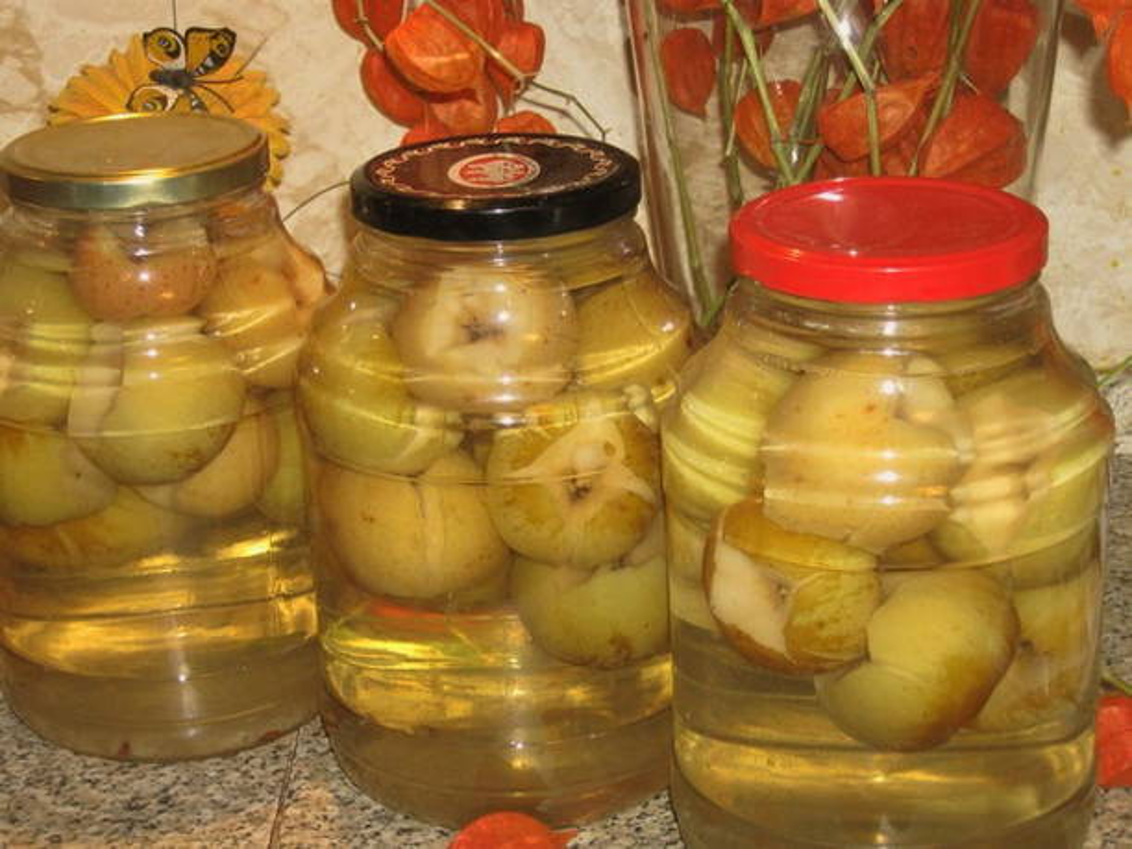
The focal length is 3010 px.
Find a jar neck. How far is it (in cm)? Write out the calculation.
Position in the image: (894, 319)
Endpoints: (724, 315), (1049, 322)
Span in pixels = sqrt((1049 - 724)^2 + (322 - 315)^2) = 325 px
Physical span ≈ 10.5 cm
Depth = focal length * physical span / span in pixels = 3010 * 10.5 / 325 = 97.2 cm
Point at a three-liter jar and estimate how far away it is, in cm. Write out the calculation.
Position in the image: (494, 485)
Endpoints: (494, 135), (494, 807)
Span in pixels = 807 - 135 = 672 px
Physical span ≈ 23.5 cm
Depth = focal length * physical span / span in pixels = 3010 * 23.5 / 672 = 105.3 cm
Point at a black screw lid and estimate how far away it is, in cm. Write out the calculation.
Position in the image: (494, 189)
Endpoints: (350, 193), (639, 182)
Span in pixels = sqrt((639 - 350)^2 + (193 - 182)^2) = 289 px
Physical span ≈ 9.9 cm
Depth = focal length * physical span / span in pixels = 3010 * 9.9 / 289 = 103.1 cm
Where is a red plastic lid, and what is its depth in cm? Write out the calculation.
Position in the image: (886, 241)
Endpoints: (731, 241), (1045, 241)
Span in pixels = 1045 - 731 = 314 px
Physical span ≈ 10.0 cm
Depth = focal length * physical span / span in pixels = 3010 * 10.0 / 314 = 95.9 cm
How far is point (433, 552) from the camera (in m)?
1.05
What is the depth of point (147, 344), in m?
1.09
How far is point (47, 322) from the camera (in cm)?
109.4
